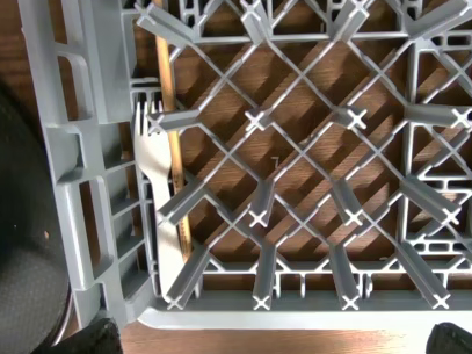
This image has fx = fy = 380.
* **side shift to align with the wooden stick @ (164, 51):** 3.0in left
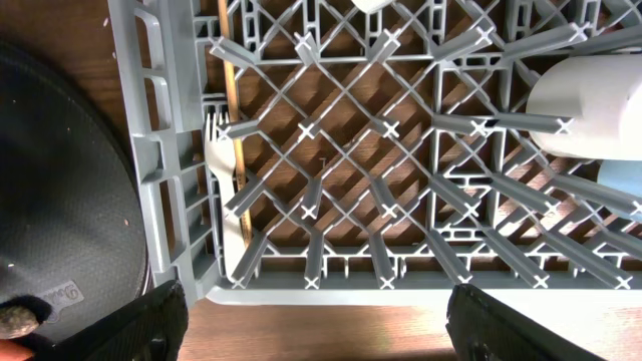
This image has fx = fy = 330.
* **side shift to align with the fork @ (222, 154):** 3.3in left
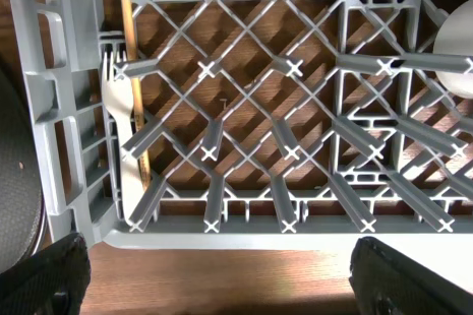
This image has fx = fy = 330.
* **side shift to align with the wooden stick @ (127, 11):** 3.0in left
